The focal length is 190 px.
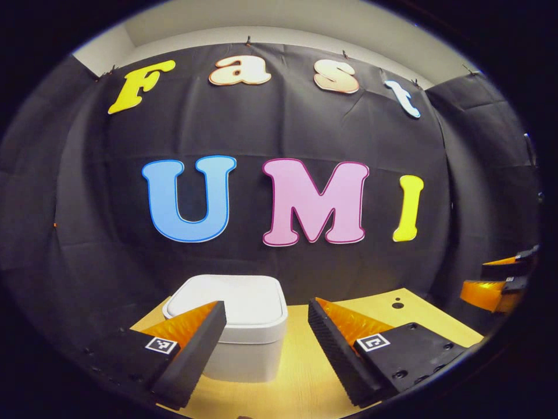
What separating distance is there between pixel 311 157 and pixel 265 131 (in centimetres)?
17.2

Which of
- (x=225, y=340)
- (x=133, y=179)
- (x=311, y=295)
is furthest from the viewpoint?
(x=311, y=295)

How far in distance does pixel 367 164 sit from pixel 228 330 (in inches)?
25.96

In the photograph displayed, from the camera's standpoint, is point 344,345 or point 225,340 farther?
point 225,340

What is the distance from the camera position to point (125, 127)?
46.3 centimetres

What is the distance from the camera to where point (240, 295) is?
313 mm

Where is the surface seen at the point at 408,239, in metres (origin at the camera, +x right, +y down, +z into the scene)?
(0.563, 0.139, 0.650)

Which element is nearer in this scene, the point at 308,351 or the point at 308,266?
the point at 308,351

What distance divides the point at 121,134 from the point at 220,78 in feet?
1.479

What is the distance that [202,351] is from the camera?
0.071 metres

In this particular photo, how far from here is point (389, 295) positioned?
2.249ft

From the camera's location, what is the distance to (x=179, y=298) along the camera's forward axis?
0.266m

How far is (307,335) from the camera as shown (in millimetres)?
486

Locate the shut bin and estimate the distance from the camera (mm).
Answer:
(237, 325), 217 mm

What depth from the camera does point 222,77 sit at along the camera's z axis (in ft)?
1.664

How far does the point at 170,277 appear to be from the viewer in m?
0.603

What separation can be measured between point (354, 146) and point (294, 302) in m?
0.714

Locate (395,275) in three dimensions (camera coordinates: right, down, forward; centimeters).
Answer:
(54.5, 33.7, 68.6)
